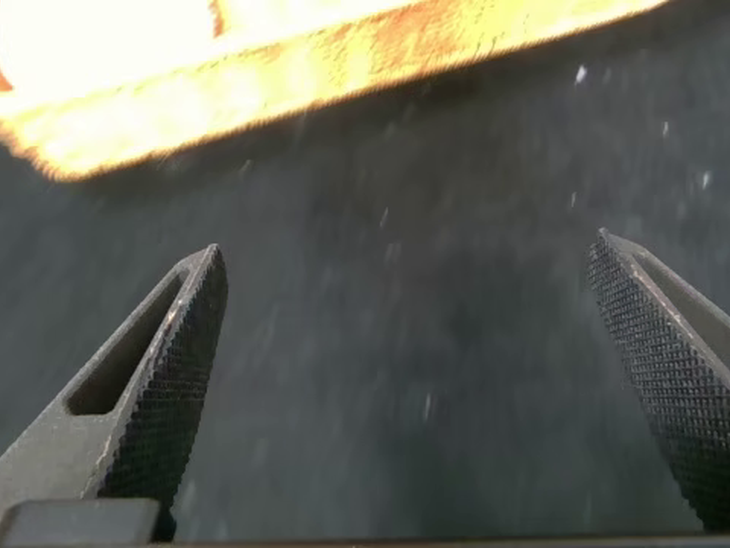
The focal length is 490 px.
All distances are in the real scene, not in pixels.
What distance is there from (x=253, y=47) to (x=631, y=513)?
0.282 metres

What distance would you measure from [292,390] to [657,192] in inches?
8.87

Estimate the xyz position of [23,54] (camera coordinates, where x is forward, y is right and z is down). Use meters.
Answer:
(0.270, -0.189, -0.122)

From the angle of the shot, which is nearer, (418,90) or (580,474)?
(580,474)

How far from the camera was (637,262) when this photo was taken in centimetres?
9.8

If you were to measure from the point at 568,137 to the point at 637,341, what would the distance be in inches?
8.45

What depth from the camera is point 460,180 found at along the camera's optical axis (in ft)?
0.901

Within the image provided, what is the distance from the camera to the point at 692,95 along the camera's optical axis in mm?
281

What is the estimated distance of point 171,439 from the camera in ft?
0.295

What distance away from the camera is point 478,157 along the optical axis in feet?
0.910

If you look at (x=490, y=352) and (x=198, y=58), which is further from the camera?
(x=490, y=352)

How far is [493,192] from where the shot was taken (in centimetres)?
27.2

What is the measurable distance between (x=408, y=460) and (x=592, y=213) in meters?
0.164

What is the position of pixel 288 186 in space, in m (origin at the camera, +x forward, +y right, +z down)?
(0.279, -0.043, -0.050)

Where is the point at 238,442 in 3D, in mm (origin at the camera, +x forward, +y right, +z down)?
(249, -64, 85)

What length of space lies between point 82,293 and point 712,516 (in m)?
0.288

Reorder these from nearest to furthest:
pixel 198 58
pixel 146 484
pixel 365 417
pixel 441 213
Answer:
1. pixel 146 484
2. pixel 198 58
3. pixel 365 417
4. pixel 441 213

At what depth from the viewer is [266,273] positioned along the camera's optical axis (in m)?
0.268

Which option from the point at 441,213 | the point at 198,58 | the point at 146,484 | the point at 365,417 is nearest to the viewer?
the point at 146,484

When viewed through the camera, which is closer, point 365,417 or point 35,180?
point 365,417

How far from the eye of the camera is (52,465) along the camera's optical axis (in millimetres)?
69

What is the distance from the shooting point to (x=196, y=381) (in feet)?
0.341

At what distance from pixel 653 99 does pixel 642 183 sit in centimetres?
5.3
